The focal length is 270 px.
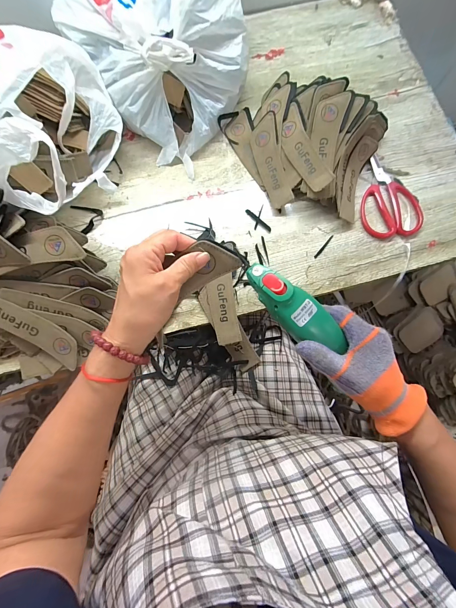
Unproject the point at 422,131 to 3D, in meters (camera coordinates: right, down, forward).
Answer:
(0.367, -0.324, 0.511)

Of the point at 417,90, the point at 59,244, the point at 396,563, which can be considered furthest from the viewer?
the point at 417,90

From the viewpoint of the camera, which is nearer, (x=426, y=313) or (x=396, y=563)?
(x=396, y=563)

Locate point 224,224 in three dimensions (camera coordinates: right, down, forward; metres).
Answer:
(-0.005, -0.133, 0.451)

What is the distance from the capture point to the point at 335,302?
2.758ft

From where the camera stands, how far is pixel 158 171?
1.574 ft

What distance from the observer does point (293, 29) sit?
1.849 feet

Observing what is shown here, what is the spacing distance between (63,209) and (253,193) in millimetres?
322

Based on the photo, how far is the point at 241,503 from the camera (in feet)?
0.69

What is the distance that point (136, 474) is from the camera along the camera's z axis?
1.197 feet

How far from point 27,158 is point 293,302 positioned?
33.1cm

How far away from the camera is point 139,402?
0.41 meters

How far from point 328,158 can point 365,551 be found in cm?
47.2

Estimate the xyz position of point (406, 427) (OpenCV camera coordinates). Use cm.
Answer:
(17.0, 11.8, 25.9)

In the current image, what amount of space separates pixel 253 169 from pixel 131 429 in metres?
0.47

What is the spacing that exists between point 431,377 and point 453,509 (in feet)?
1.97

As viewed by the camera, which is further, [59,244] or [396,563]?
[59,244]

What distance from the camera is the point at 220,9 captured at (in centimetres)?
38.9

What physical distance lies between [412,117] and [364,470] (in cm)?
62.3

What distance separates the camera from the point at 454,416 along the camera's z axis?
2.499 ft

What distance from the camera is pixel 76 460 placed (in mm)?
235

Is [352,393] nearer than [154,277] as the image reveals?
No

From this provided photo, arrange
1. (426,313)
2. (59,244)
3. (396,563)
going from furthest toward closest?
(426,313), (59,244), (396,563)
